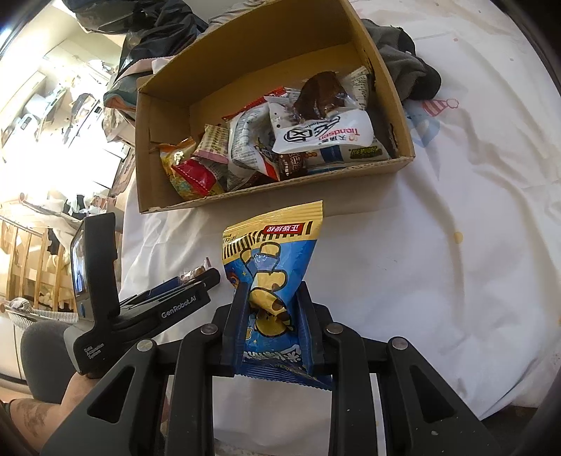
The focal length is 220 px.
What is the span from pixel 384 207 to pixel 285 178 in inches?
3.82

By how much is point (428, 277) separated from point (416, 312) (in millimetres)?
31

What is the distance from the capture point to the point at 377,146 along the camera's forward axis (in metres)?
0.154

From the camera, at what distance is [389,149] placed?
16.4 cm

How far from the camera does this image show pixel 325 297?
18.6 cm

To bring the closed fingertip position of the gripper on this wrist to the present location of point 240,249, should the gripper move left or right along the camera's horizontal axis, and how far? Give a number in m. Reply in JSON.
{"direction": "left", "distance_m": 0.019}

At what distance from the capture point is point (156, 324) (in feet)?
0.414

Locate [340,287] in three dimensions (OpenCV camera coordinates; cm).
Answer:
(6.1, 4.8, 18.2)

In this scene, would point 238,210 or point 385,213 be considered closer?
point 385,213

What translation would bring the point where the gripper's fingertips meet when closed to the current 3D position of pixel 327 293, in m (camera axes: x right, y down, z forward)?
(0.049, 0.018, 0.056)

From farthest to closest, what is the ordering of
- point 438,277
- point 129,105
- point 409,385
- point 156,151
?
point 129,105 → point 156,151 → point 438,277 → point 409,385

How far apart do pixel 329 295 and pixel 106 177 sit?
290.1cm

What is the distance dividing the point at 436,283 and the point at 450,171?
0.110 m

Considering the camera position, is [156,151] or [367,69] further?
[156,151]

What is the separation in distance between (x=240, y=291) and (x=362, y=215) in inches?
5.60

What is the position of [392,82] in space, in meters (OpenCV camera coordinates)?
(0.078, -0.098, 0.098)

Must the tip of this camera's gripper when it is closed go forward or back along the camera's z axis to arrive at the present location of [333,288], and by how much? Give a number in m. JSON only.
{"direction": "forward", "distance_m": 0.055}

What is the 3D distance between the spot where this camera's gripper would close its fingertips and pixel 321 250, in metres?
0.088

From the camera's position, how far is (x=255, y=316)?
0.333ft

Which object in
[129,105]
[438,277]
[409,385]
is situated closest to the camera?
[409,385]

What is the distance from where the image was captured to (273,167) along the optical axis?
18.9 cm

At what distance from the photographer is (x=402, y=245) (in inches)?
6.48

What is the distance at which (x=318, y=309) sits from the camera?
9.1 centimetres

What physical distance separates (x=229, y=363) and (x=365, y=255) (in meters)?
0.155

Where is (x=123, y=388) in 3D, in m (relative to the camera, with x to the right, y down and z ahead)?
(-0.051, 0.053, 0.046)

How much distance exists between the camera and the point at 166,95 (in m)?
0.246
